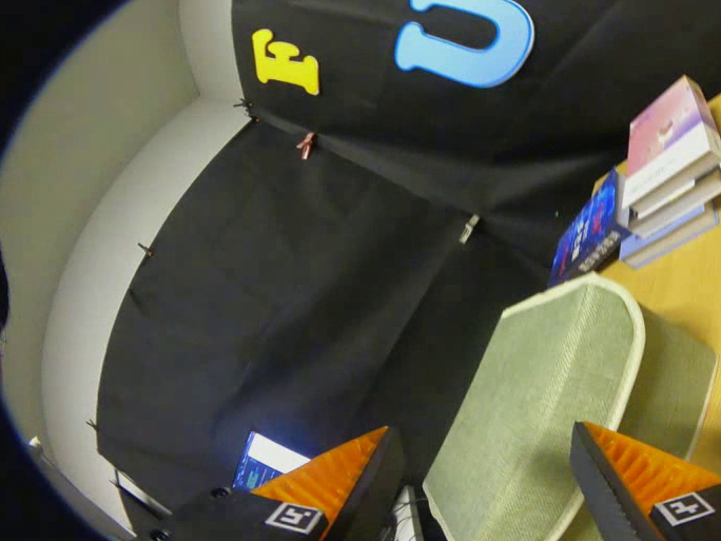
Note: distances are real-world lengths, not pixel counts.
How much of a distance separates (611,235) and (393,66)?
0.81 metres

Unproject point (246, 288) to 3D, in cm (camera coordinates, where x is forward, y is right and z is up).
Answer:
(127.6, -44.5, -6.9)

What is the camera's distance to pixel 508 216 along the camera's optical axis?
1.12 meters

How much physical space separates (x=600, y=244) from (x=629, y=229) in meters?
0.08

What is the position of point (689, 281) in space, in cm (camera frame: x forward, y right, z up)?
(27.1, 38.2, -0.8)

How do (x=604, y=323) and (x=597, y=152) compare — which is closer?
(x=604, y=323)

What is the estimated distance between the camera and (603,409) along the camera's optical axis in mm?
170

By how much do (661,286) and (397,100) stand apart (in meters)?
0.97

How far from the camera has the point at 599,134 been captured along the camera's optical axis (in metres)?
0.62

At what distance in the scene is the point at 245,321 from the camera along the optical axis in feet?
4.00

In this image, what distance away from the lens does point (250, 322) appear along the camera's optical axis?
1.22 metres

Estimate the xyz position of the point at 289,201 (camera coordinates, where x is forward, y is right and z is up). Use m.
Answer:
(1.425, -0.316, 0.323)

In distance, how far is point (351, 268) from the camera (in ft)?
4.10

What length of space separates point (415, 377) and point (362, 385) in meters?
0.18

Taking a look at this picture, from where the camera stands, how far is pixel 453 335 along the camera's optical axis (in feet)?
3.56

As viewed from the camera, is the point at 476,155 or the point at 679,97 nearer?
the point at 679,97

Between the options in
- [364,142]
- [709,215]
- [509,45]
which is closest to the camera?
[709,215]

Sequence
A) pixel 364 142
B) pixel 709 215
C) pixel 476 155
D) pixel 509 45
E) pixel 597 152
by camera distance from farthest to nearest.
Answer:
pixel 364 142
pixel 476 155
pixel 597 152
pixel 509 45
pixel 709 215

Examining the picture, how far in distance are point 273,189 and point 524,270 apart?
3.648 ft

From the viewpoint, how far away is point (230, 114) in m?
1.76

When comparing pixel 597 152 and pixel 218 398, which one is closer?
pixel 597 152

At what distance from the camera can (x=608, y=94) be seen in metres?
0.50

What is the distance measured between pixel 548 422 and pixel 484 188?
1.07 meters
